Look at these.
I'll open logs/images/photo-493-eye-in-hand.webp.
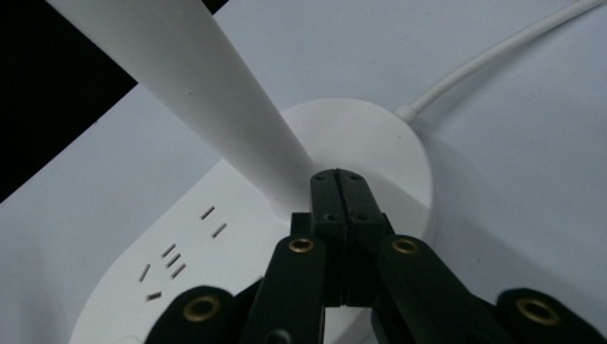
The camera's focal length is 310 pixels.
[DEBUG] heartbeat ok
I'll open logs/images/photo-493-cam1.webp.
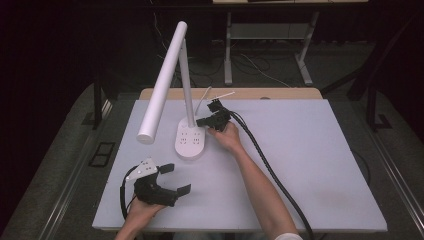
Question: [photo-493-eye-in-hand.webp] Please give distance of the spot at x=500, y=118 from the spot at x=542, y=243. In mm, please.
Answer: 60

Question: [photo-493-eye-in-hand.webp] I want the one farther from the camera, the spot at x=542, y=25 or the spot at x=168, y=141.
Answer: spot at x=168, y=141

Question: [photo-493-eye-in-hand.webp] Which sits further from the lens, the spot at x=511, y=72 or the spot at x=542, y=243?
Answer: spot at x=511, y=72

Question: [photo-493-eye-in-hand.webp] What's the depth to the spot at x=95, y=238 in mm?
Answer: 217

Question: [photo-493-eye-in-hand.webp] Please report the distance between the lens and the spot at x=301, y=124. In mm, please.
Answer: 147

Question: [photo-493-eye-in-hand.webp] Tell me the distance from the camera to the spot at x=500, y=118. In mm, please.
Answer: 143

